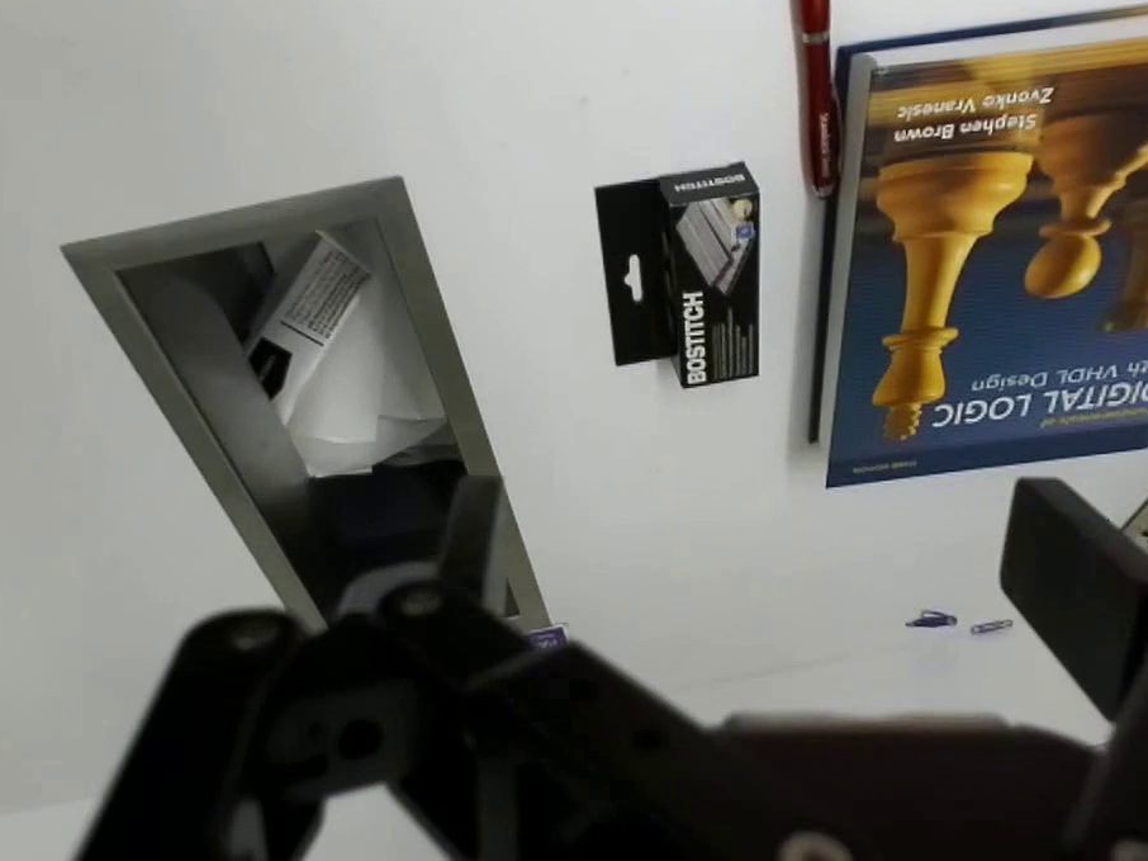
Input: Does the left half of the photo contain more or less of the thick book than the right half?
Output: Less.
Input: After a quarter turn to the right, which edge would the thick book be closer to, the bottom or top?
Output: Bottom.
